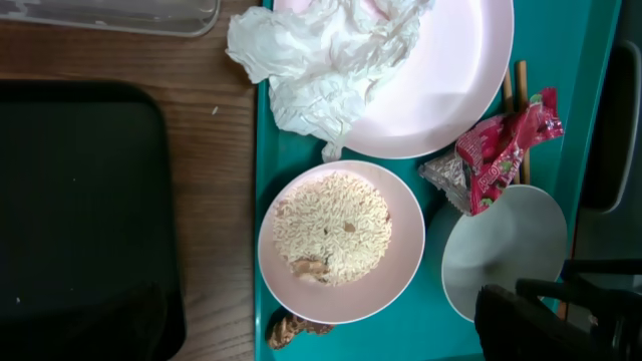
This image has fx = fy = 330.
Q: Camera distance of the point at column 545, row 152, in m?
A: 0.306 m.
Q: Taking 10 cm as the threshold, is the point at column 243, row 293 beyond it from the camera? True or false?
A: True.
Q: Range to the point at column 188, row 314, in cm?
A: 26.2 cm.
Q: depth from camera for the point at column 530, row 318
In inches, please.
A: 2.9 in.
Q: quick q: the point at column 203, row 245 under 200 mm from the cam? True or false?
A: False.
